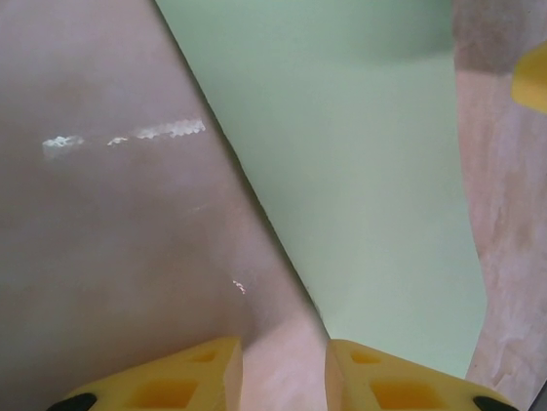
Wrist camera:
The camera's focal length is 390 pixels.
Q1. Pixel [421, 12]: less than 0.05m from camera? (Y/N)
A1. N

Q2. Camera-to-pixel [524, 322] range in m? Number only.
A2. 0.244

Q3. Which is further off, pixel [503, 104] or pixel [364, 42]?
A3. pixel [503, 104]

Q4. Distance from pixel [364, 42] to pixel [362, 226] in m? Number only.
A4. 0.055

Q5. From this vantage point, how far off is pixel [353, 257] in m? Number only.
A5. 0.121

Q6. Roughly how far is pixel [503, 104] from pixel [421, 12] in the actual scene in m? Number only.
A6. 0.080

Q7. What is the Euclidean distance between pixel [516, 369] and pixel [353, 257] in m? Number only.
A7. 0.208

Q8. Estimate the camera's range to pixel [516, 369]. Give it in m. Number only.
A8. 0.247

